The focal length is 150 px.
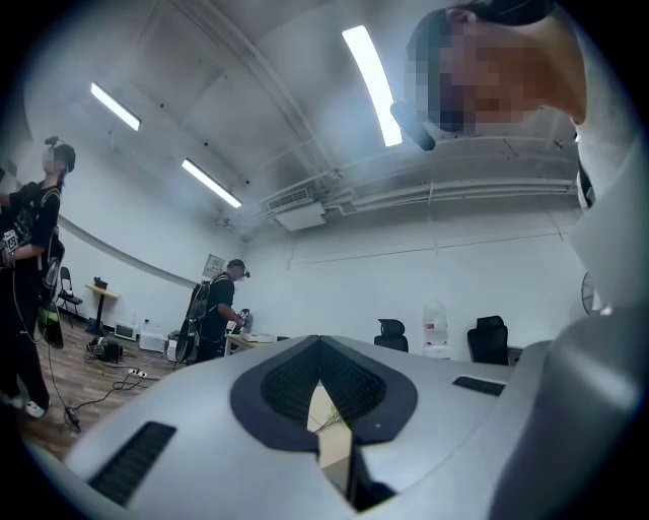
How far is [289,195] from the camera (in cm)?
247.1

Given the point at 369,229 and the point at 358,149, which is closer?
the point at 358,149

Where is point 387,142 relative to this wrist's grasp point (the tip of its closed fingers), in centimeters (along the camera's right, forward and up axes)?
(69.2, 123.3, 132.1)

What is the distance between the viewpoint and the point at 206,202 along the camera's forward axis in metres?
3.036

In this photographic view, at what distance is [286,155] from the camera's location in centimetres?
224.4

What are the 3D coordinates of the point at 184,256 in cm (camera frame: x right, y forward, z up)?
(-315.4, 275.9, 7.5)

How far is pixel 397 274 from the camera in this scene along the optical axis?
2124mm

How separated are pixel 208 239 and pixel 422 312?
182.81 inches

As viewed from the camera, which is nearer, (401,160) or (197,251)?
(401,160)

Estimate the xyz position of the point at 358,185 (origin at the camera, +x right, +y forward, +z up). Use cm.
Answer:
(60.2, 242.3, 127.2)

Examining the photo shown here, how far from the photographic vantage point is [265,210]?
334.6 cm

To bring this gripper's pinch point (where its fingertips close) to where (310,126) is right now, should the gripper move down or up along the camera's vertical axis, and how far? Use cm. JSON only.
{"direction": "up", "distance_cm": 192.0}

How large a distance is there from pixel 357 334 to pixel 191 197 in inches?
176.88

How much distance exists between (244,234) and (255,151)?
99.41 inches

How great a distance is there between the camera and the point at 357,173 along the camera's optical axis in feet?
8.175

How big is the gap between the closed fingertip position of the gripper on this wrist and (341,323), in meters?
2.316

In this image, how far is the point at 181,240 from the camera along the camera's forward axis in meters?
2.697

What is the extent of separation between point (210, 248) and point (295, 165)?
2.895 m

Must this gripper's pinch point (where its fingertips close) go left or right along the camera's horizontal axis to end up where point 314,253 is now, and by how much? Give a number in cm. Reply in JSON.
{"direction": "left", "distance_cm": 17.2}

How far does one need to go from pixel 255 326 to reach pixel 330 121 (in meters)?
3.936

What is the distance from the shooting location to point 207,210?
321.6cm

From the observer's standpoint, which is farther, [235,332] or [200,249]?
[200,249]

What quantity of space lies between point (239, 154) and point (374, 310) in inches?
133.16

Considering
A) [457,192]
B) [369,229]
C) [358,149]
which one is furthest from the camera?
[369,229]

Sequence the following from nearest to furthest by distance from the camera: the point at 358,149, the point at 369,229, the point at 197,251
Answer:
the point at 358,149, the point at 369,229, the point at 197,251

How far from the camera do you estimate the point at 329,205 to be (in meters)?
2.468

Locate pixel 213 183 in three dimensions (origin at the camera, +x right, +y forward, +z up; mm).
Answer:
(-1787, 2023, 1247)
